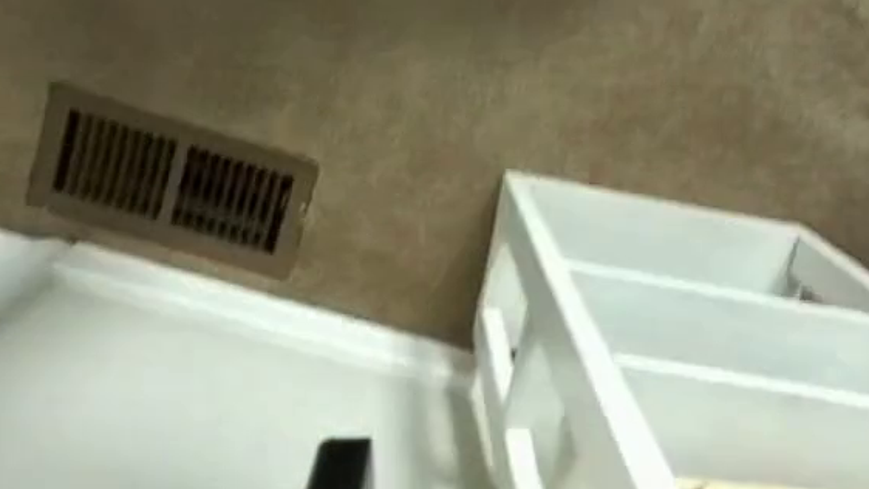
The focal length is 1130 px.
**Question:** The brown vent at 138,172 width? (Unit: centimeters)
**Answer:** Maybe 12.8 cm.

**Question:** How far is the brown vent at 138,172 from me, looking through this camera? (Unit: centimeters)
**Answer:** 116.3 cm from the camera.

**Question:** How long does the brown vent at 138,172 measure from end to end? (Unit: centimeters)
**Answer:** I make the brown vent at 138,172 about 26.9 cm.

